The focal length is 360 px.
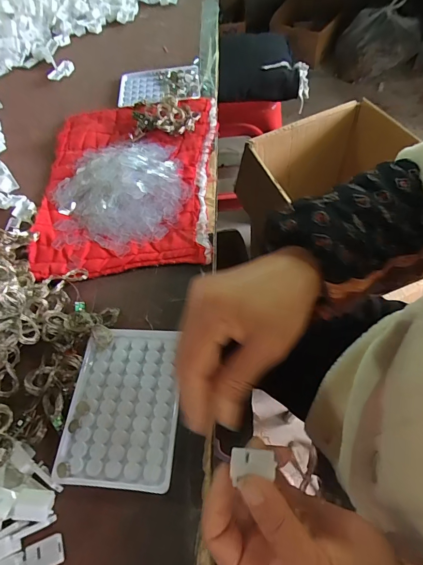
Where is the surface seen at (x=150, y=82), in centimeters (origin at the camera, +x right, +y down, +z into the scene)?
(-10.1, -33.3, 59.2)

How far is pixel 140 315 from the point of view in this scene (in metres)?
0.372

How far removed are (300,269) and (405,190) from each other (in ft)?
0.431

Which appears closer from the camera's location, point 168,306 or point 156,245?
point 168,306

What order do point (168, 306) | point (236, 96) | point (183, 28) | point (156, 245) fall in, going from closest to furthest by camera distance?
point (168, 306)
point (156, 245)
point (183, 28)
point (236, 96)

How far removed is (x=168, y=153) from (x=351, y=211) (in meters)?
0.307

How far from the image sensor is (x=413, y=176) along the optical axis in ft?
1.005

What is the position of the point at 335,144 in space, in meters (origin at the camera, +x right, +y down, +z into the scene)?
(0.340, -0.379, 0.975)

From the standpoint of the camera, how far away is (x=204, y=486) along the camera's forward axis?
0.937ft

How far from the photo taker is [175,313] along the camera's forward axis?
1.216 feet

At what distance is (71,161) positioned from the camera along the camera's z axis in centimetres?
49.6

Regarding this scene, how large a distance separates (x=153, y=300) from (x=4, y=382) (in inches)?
6.43

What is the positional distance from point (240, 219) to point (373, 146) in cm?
50.4

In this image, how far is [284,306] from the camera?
22.5 cm

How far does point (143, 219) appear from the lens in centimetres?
42.8

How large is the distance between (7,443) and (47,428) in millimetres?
31

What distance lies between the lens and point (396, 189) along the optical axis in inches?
11.55

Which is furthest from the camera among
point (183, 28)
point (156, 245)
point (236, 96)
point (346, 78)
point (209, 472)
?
point (346, 78)

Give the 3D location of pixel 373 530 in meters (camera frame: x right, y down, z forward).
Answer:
(0.102, 0.156, 0.224)

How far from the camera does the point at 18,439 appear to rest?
1.006ft

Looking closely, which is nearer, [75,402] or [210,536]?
[210,536]

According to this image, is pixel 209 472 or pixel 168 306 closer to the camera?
pixel 209 472

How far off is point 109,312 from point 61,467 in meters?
0.146
